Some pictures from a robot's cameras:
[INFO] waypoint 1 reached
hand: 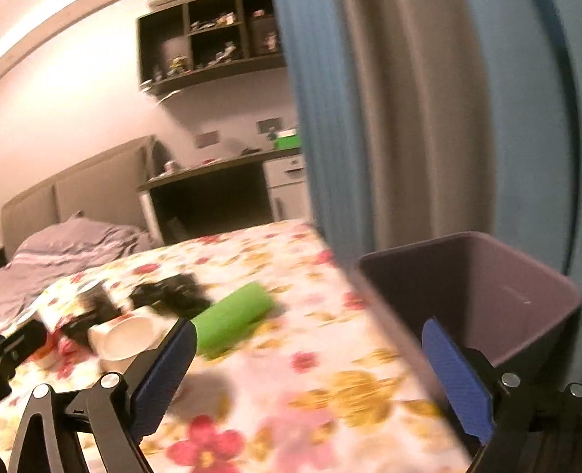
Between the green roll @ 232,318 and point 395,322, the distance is 18.4 centimeters.
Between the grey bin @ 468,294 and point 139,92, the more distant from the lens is point 139,92.
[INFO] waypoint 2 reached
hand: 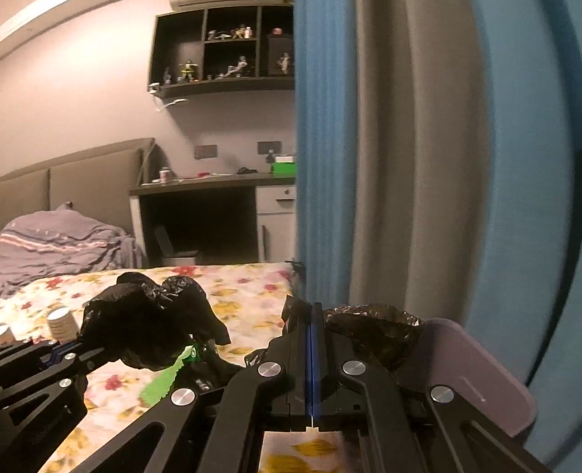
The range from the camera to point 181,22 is 141.2 centimeters.
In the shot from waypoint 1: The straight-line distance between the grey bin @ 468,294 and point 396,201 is 22.0 centimeters.
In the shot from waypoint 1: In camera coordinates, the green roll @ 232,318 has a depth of 31.7 centimeters.
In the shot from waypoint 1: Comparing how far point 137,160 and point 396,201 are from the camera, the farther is point 137,160.
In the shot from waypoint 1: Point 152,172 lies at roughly 166.8 centimeters from the camera.
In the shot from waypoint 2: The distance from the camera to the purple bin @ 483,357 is 28.4 centimeters.
